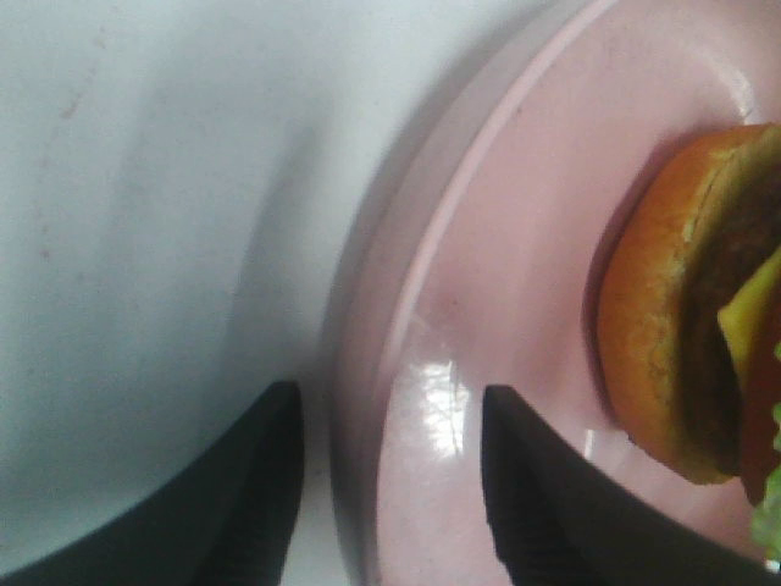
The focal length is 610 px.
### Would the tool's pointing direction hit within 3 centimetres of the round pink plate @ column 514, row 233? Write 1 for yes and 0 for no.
0

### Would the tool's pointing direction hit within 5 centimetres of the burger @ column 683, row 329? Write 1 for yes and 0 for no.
0

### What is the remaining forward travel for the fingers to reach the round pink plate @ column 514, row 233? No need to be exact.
4 centimetres

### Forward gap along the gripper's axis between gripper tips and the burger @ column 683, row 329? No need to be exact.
3 centimetres

